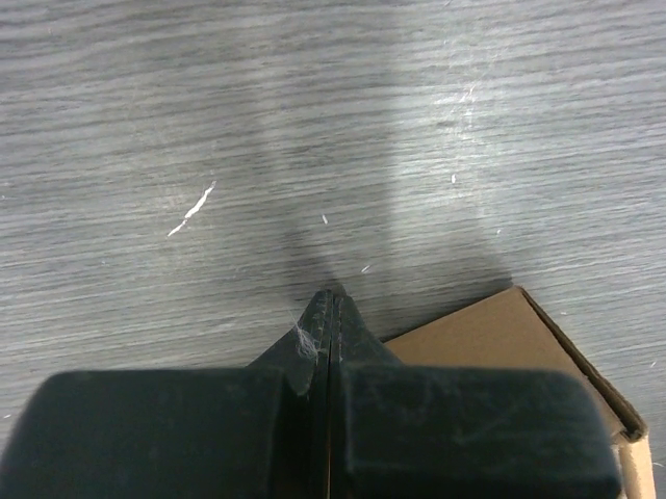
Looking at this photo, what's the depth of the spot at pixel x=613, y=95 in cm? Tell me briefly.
Roughly 12.0 cm from the viewpoint.
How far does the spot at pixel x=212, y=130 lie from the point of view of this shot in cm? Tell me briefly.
The camera is 11.4 cm from the spot at pixel x=212, y=130.
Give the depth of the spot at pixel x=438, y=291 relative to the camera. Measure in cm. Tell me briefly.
15.4 cm or so.
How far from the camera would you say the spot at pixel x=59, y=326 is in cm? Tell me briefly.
Approximately 14.6 cm.
